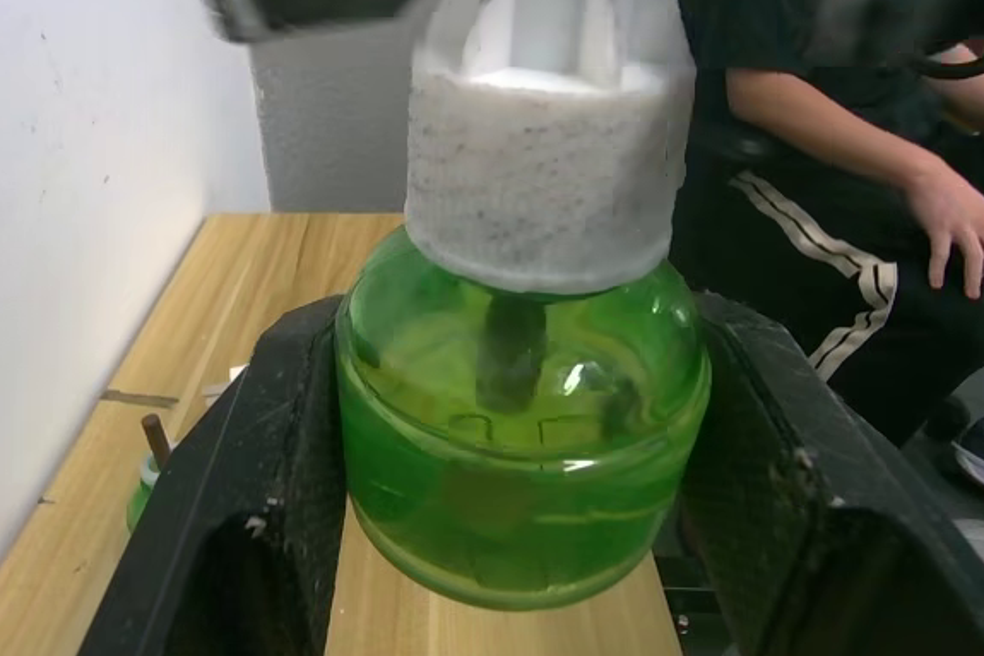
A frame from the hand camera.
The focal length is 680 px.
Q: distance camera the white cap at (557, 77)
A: 5.5 cm
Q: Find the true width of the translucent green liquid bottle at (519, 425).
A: 3.6 cm
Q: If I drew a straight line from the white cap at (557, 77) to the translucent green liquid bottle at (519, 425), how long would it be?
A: 3.2 cm
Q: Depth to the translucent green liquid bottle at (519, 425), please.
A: 6.4 cm
